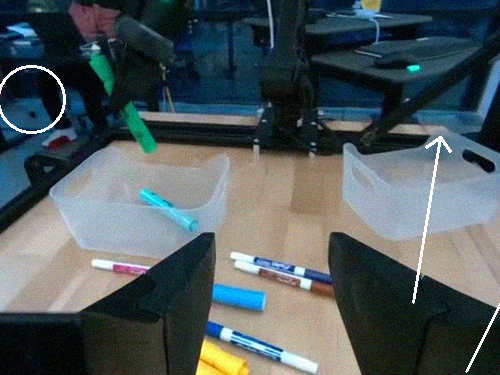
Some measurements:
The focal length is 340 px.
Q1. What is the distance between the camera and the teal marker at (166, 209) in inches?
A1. About 14.2 inches.

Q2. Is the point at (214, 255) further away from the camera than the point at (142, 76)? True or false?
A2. false

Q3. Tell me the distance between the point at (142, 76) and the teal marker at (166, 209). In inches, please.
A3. Roughly 5.9 inches.

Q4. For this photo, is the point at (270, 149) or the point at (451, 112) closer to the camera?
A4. I'd say the point at (270, 149).

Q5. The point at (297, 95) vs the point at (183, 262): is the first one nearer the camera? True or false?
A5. false

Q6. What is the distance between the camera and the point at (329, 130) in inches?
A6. About 27.0 inches from the camera.

